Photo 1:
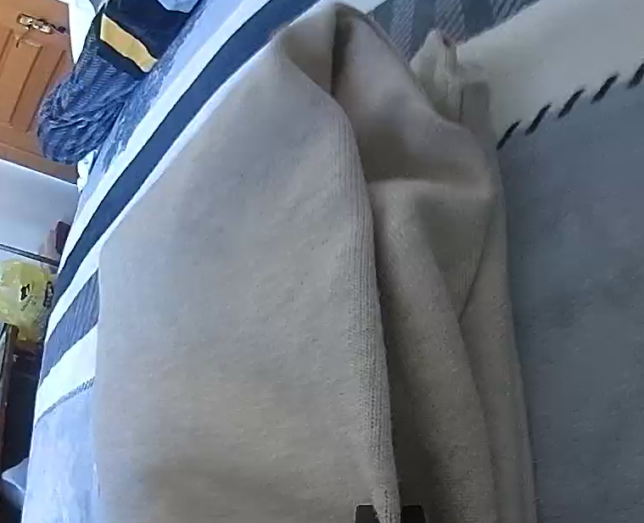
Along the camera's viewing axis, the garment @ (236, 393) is 15.9 centimeters out.
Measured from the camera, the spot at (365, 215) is 14.8 centimeters away.
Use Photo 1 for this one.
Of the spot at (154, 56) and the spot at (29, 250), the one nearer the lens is the spot at (154, 56).
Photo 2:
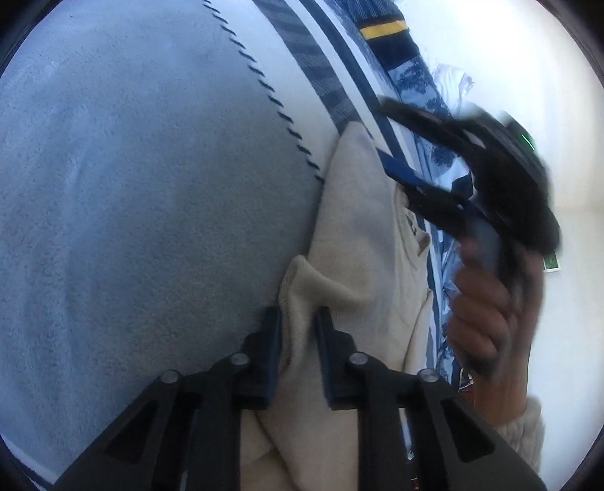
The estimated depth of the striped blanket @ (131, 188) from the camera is 6.8 centimeters.
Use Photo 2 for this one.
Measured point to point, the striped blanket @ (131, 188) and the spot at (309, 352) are 11.3 centimeters apart.
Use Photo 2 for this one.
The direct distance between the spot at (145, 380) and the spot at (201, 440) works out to 4.0 centimeters.
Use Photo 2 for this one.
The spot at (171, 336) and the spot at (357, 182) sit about 15.4 centimeters from each other.
